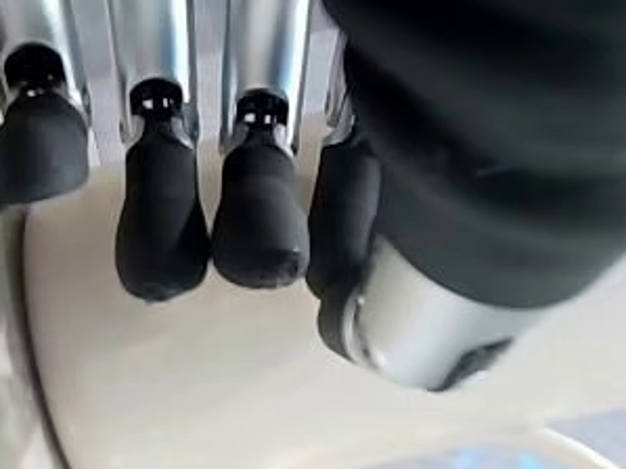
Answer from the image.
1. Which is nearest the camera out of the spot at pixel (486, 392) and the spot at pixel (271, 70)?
the spot at pixel (271, 70)
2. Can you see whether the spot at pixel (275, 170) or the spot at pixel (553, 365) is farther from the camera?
the spot at pixel (553, 365)
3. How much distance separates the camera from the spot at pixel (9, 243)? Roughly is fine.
15 centimeters
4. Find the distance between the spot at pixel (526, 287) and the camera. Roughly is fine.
8 centimeters
